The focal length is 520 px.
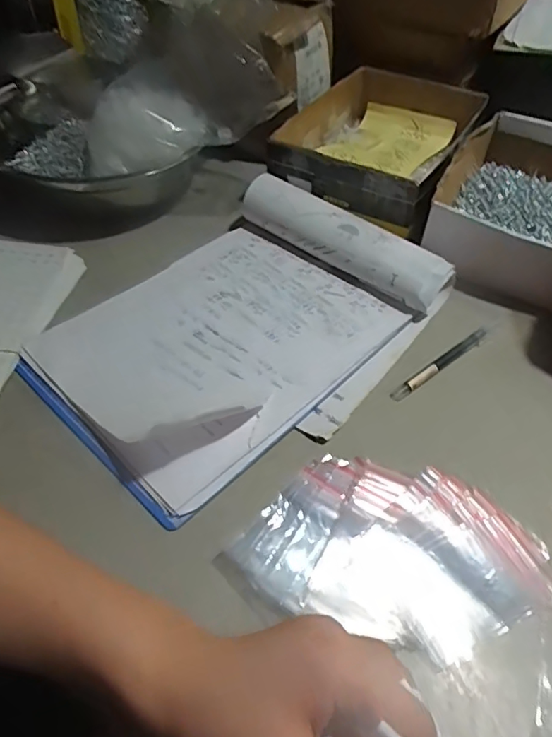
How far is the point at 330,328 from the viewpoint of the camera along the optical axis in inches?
18.27

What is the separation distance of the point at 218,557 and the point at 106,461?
0.367 feet

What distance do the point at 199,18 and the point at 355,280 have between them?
1.418 feet

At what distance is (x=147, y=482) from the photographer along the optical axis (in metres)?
0.366

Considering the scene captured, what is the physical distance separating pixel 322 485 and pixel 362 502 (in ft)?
0.105

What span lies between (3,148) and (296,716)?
0.787 m

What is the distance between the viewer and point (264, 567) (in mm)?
322

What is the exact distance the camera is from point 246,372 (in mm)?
428

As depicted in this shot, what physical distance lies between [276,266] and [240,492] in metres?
0.251

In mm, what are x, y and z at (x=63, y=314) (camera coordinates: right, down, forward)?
(-199, -50, 488)

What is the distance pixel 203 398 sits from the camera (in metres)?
0.415

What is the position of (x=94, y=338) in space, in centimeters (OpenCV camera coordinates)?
(-16.4, -2.7, 46.8)

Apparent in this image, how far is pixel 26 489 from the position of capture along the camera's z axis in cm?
35.8

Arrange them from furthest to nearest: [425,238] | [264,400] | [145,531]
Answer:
[425,238], [264,400], [145,531]

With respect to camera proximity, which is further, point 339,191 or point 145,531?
point 339,191

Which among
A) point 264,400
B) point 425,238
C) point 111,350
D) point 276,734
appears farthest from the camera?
point 425,238

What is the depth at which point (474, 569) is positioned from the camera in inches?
12.62

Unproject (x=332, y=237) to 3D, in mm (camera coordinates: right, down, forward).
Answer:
(55, -126, 500)

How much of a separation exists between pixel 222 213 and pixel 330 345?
0.281m

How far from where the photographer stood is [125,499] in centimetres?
35.9

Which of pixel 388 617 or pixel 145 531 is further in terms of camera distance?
pixel 145 531

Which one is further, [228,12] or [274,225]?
[228,12]

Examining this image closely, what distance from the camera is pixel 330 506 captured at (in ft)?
1.138
